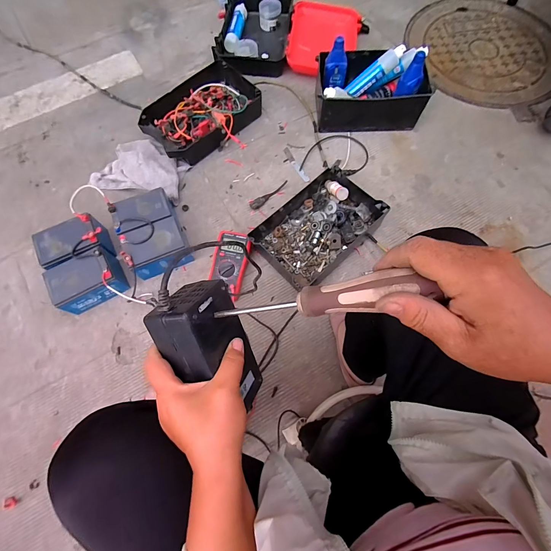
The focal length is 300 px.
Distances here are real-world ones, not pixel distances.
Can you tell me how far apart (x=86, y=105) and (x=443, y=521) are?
1.379 meters

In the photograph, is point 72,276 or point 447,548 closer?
point 447,548

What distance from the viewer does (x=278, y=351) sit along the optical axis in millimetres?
758

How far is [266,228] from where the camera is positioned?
2.813 ft

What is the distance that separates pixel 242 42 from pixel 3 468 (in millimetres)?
1422

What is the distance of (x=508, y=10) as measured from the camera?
1.184 meters

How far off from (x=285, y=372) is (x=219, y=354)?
47.3 centimetres

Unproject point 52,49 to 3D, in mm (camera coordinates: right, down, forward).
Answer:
(-852, -864, 1138)

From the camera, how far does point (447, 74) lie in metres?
1.077

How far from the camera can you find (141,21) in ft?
3.953

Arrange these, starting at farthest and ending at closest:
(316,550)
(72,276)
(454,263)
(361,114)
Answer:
1. (361,114)
2. (72,276)
3. (316,550)
4. (454,263)

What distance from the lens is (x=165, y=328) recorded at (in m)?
0.284

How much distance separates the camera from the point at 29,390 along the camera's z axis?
2.382 ft

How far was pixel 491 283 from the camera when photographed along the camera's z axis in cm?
17.6

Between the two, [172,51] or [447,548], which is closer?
[447,548]

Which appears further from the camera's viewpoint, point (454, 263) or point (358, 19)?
point (358, 19)

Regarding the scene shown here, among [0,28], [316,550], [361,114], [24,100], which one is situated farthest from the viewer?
[0,28]

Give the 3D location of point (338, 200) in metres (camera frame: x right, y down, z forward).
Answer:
(0.179, -0.212, 0.841)

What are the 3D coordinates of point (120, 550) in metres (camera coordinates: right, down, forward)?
(-0.145, 0.256, 0.278)

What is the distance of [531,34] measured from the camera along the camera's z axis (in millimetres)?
1126

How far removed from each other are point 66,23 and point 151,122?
0.767m

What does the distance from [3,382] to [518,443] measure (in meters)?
1.016

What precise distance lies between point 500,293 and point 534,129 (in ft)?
3.787
